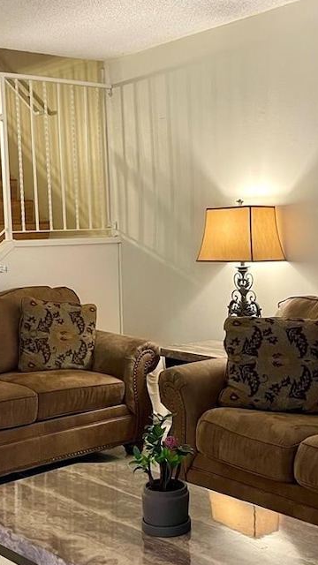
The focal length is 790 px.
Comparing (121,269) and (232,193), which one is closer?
(232,193)

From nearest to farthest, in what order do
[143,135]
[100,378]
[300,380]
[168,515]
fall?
[168,515]
[300,380]
[100,378]
[143,135]

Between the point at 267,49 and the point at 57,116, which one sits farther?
the point at 57,116

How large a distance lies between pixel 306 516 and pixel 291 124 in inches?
88.1

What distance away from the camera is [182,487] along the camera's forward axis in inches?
88.2

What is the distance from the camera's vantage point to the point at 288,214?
14.6ft

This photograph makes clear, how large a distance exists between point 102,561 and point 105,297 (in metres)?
3.75

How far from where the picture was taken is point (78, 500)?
2523 mm

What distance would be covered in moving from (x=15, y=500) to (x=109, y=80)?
3.96 m

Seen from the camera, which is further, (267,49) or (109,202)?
(109,202)

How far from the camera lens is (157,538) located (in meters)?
2.20

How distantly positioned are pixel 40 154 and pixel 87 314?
2670mm

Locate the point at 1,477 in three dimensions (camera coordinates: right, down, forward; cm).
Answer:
(-83, 102, 416)

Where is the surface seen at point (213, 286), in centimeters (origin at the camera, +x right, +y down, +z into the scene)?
(35, 2, 499)

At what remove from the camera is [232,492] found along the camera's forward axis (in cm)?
343

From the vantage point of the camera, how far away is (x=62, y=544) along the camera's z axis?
216 centimetres

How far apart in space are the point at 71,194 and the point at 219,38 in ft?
7.77

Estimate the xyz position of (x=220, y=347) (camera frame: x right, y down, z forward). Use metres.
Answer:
(0.35, 0.37, 4.45)

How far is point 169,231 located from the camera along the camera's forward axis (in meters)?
5.37

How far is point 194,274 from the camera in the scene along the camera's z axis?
5149mm

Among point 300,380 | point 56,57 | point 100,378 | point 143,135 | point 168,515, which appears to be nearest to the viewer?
point 168,515

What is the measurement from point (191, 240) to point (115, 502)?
287 cm

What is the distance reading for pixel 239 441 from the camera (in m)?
3.33
